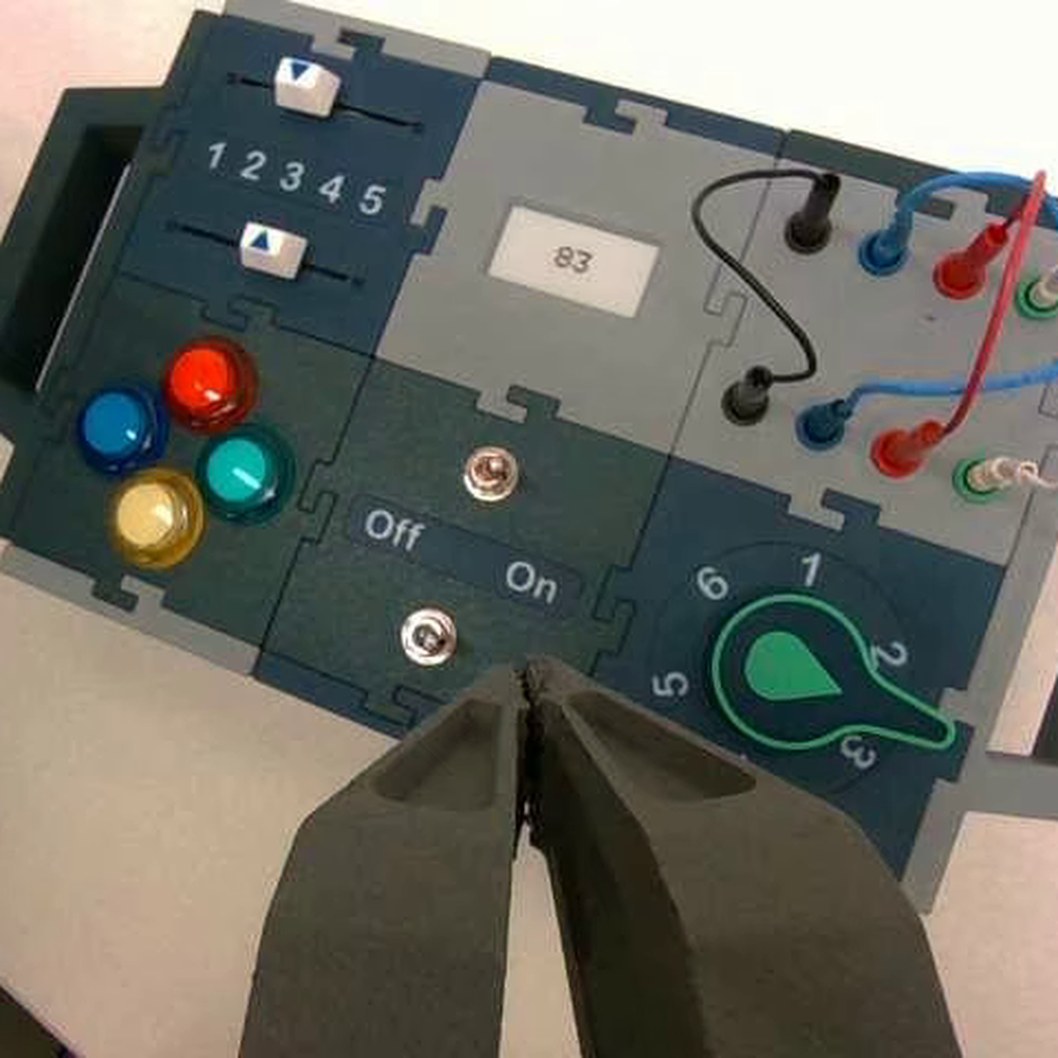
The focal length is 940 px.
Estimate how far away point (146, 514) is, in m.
0.303
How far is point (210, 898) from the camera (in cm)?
35.3
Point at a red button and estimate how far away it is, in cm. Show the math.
Position in the image: (210, 386)
Edges: (164, 384), (256, 384)
Apparent span = 256 - 164 = 92 px
Real span: about 3.0 cm
Depth = focal length * real span / apparent span = 940 * 3.0 / 92 = 30.7 cm
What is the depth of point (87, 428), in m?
0.310
